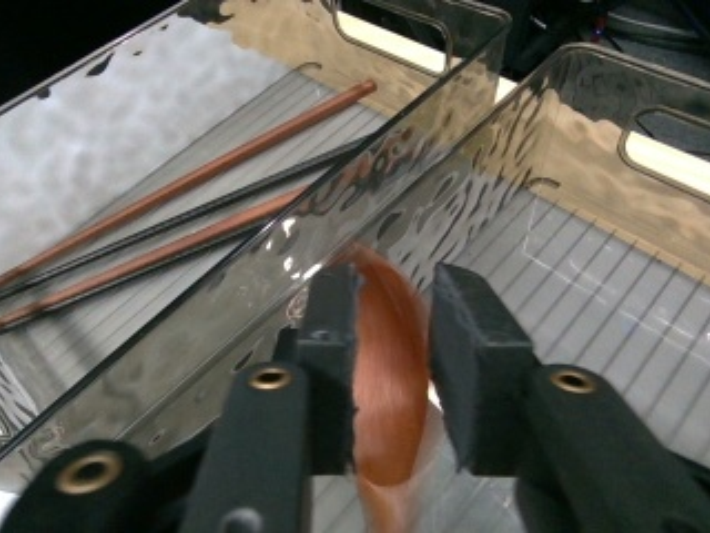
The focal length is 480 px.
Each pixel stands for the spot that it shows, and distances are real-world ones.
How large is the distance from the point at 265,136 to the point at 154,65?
0.07 meters

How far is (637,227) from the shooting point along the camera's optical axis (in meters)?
0.23

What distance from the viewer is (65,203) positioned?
0.26m

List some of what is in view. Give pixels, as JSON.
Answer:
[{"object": "orange spoon", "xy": [391, 367]}]

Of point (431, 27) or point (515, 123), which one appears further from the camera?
point (431, 27)

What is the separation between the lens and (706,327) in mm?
196

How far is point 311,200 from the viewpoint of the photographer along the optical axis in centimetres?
16.6

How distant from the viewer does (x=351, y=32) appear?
289 mm

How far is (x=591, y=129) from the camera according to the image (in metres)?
0.21

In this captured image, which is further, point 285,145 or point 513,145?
point 285,145

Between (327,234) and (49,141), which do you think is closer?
(327,234)

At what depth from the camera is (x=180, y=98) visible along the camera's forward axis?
0.28 m

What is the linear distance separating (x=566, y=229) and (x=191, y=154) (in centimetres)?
21.7

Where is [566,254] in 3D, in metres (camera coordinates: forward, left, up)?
(0.228, -0.100, 0.006)

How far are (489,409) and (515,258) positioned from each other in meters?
0.17

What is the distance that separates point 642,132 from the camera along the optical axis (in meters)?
0.20

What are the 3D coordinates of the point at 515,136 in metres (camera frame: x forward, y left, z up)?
(0.213, -0.071, 0.057)

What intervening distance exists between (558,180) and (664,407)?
0.12m
